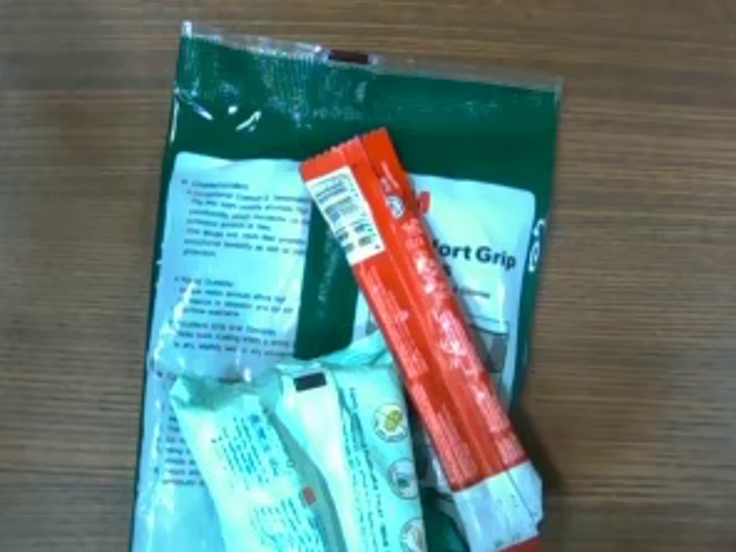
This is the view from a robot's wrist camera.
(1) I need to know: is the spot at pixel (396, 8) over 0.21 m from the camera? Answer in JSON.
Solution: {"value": true}
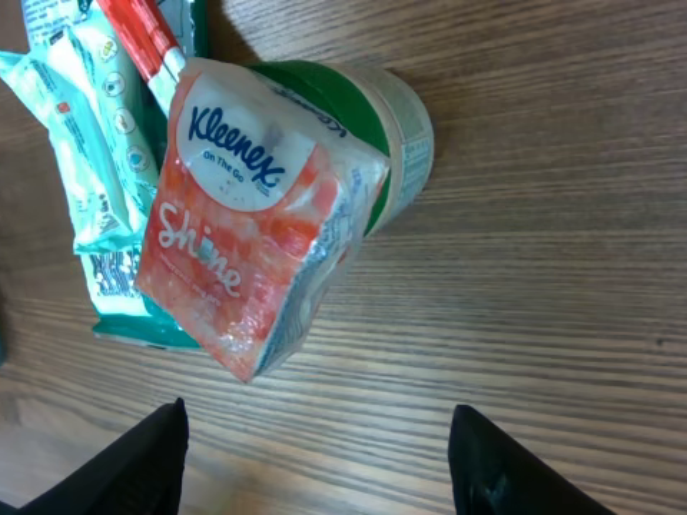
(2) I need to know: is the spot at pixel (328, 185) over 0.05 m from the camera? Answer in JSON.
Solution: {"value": true}
